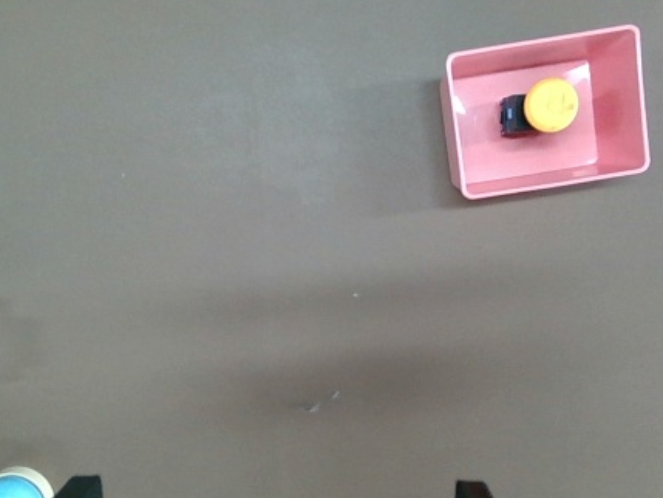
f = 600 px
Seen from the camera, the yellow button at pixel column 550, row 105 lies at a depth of 44.4 cm.
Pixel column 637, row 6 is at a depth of 51.5 cm.
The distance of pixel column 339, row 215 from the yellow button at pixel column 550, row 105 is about 19.1 cm.
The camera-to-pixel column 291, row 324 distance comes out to 53.6 cm.
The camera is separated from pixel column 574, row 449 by 54.8 cm.
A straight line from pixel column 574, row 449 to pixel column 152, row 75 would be 50.7 cm long.
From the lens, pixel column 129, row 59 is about 51.5 cm away.
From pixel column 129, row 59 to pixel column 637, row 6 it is 43.4 cm.
